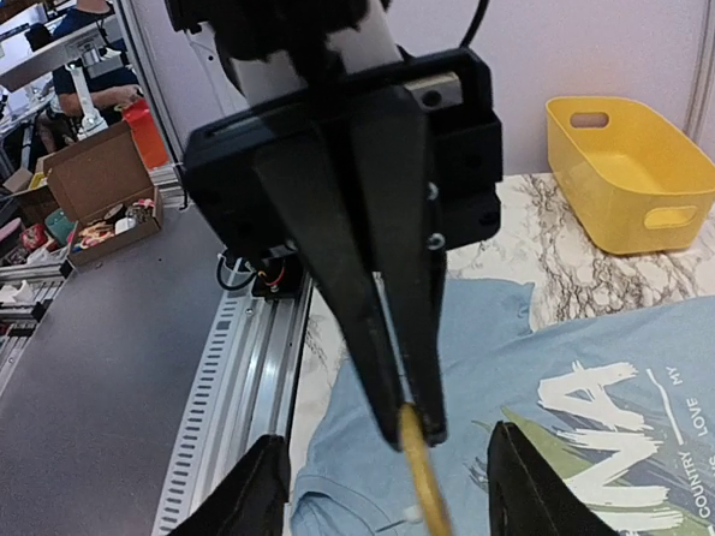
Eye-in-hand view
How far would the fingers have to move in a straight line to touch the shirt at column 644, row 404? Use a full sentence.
The distance from the fingertips to the shirt at column 644, row 404 is 38.3 centimetres.

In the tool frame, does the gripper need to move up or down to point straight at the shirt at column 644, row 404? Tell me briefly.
Go down.

